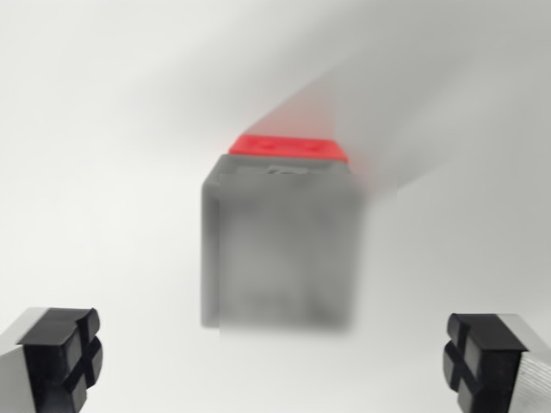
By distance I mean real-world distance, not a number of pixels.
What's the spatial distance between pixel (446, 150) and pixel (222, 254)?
15.5 cm
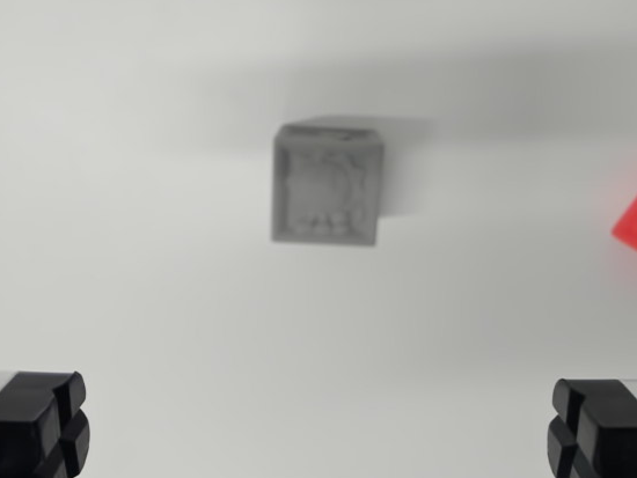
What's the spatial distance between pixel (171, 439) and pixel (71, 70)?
24.2 cm
